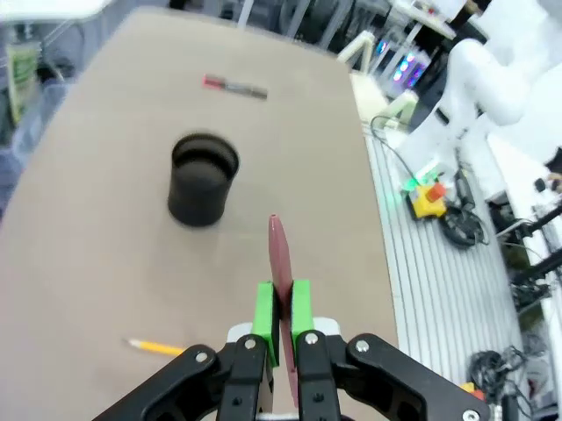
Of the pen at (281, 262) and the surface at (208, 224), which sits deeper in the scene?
surface at (208, 224)
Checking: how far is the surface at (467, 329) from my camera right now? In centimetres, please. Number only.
67.1
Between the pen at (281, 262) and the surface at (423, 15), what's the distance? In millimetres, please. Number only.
2577
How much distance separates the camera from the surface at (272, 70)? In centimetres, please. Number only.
67.0
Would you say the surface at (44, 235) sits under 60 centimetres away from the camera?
yes
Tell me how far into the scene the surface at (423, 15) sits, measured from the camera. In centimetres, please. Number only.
189.4
